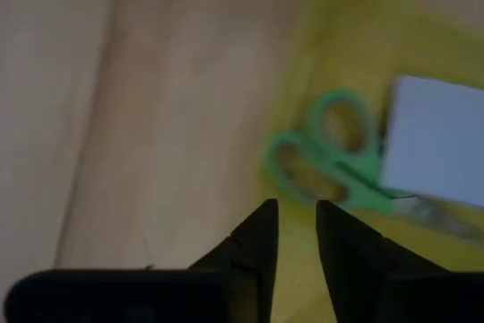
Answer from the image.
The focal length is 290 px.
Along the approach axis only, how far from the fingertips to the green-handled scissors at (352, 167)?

Close to 7.8 centimetres.

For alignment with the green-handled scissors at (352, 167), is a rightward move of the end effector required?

yep

